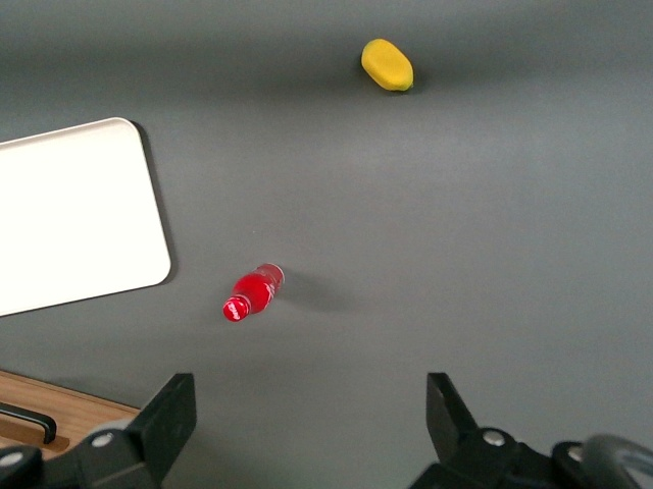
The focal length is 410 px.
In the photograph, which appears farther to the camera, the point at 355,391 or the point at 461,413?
the point at 355,391

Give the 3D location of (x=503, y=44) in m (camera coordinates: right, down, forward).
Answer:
(0.237, -0.274, 0.566)

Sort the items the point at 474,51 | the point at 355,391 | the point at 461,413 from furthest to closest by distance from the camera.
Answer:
the point at 355,391, the point at 474,51, the point at 461,413

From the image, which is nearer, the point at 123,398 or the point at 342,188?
the point at 342,188

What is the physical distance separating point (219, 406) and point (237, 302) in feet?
0.96

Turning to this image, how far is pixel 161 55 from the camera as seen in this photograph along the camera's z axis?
1.952ft

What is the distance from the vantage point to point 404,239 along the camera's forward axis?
0.61m

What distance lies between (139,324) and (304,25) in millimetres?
520

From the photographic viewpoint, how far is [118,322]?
651 millimetres

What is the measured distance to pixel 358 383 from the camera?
0.64 metres

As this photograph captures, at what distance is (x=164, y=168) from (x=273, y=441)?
1.537 feet

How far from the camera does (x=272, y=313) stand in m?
0.63

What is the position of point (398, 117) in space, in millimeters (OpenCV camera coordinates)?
(95, -179, 585)

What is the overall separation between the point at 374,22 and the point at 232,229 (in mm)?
363

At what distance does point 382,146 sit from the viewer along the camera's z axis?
1.944ft

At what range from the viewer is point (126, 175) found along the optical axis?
0.62 m

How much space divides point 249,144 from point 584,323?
1.871 feet

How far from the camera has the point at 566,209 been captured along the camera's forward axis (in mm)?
589

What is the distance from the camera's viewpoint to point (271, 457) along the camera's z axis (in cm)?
66.8

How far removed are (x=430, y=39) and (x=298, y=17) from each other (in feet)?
0.61

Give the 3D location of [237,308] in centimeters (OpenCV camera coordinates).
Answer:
(-10.8, 7.5, 45.6)

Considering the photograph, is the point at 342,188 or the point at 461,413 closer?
the point at 461,413

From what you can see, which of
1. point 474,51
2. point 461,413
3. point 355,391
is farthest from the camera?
point 355,391
